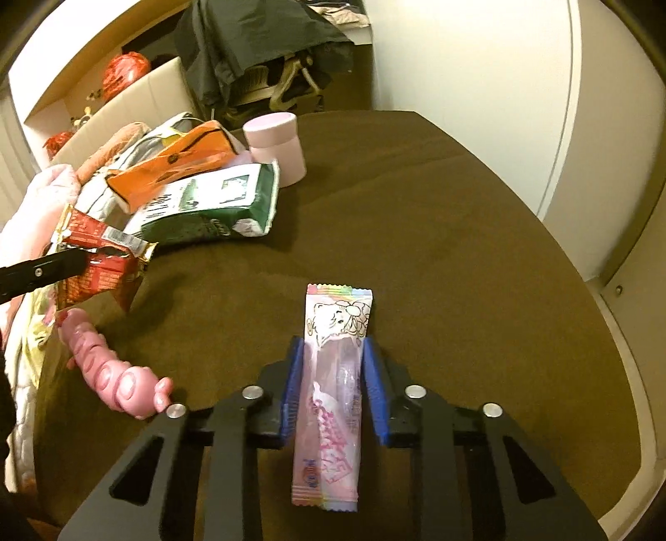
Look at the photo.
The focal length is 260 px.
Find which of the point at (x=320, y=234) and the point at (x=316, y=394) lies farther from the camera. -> My answer is the point at (x=320, y=234).
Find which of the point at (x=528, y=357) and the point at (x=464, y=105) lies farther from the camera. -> My answer is the point at (x=464, y=105).
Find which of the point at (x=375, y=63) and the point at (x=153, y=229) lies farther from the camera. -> My answer is the point at (x=375, y=63).
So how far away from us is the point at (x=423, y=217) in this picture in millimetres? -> Somewhere near 190 millimetres.
